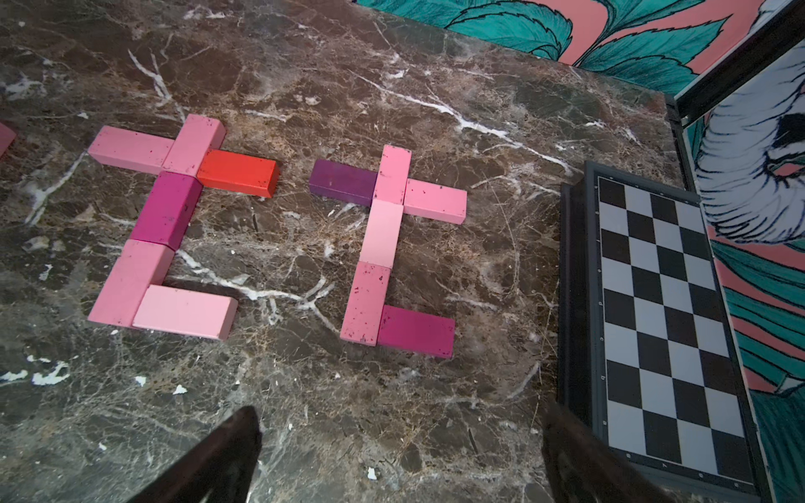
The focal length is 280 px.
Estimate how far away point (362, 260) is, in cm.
24.1
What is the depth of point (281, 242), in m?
0.249
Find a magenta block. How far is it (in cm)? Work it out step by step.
Location: (166, 213)
Edge pixels: (154, 242), (181, 174)
Apparent size = √((181 - 154)² + (242 - 174)²) = 73 px
True size ≈ 5.9 cm
Distance = focal length · true size / apparent size = 280 · 5.9 / 73 = 22.6 cm
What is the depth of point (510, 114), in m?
0.343
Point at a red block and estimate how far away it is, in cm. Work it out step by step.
Location: (241, 173)
Edge pixels: (234, 191), (241, 154)
Apparent size = √((241 - 234)² + (191 - 154)²) = 38 px
True size ≈ 3.2 cm
Distance = focal length · true size / apparent size = 280 · 3.2 / 38 = 23.6 cm
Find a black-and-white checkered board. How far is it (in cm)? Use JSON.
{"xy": [675, 421], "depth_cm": 20.9}
